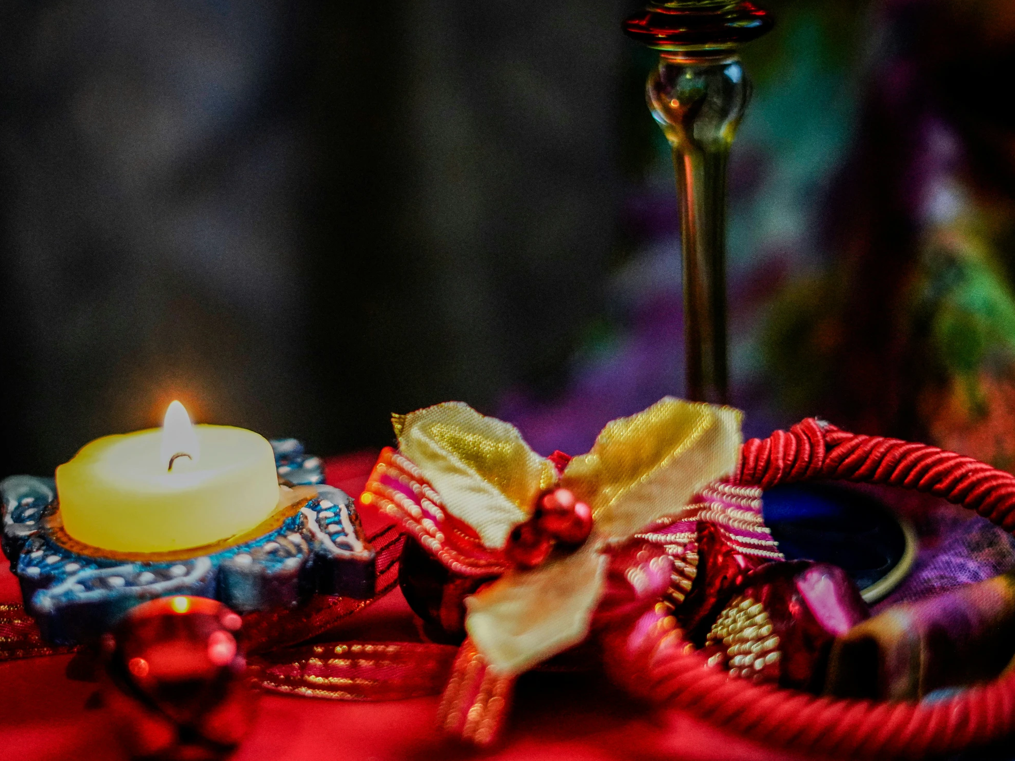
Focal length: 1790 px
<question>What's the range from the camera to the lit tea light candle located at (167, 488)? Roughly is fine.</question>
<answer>30 cm.</answer>
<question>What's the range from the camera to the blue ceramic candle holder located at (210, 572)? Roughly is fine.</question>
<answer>30 cm.</answer>
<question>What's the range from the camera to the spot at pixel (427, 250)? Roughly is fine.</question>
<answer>45 cm.</answer>
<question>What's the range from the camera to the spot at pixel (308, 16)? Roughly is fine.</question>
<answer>42 cm.</answer>
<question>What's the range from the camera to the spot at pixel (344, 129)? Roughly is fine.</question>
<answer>44 cm.</answer>
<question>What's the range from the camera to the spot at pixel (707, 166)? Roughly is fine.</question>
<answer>36 cm.</answer>
